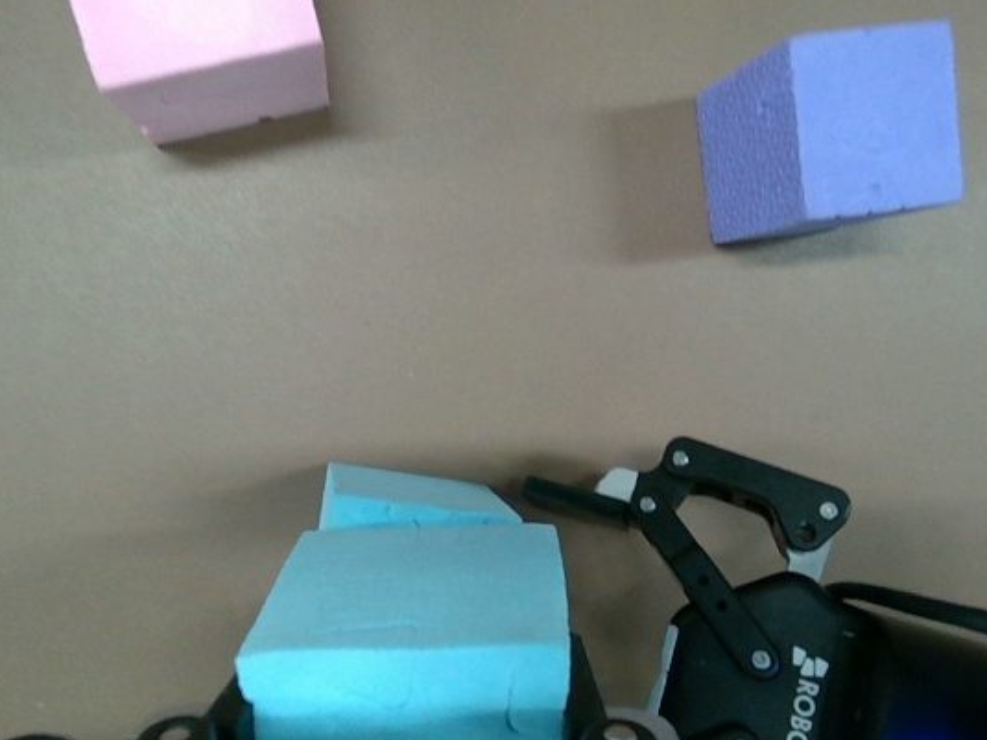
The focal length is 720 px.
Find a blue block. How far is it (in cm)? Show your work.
Position in the image: (831, 131)
Edge pixels: (820, 34), (842, 224)
Size in the image = √((842 - 820)² + (224 - 34)²) = 191 px
Actual size ≈ 5.8 cm
Depth = focal length × actual size / size in the image = 720 × 5.8 / 191 = 21.9 cm
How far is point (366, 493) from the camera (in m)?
0.21
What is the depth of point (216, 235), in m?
0.25
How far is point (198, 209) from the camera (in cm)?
24.9
